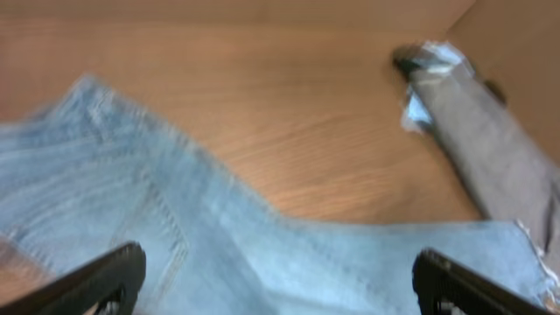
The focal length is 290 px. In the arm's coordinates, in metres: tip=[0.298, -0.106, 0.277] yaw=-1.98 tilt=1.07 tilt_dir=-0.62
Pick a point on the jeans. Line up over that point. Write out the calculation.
Jeans: pixel (109, 179)
Where the gripper would land: below the image
Gap right in the image ≈ -0.128 m
Gap up in the image ≈ 0.154 m
Image right, in the arm's axes = (cos(yaw), sin(yaw)) = (cos(-1.98), sin(-1.98)) = (-0.398, -0.917)
Image up, in the arm's axes = (-sin(yaw), cos(yaw)) = (0.917, -0.398)
Move = gap right × image right + gap up × image up = -0.128 × (-0.398, -0.917) + 0.154 × (0.917, -0.398) = (0.192, 0.056) m
Goal = tip + move = (0.298, -0.106) + (0.192, 0.056) = (0.490, -0.050) m
Distance to move = √(0.192² + 0.056²) = 0.200 m
Lined up already (within 0.02 m)? 0.200 ≥ 0.02, so no
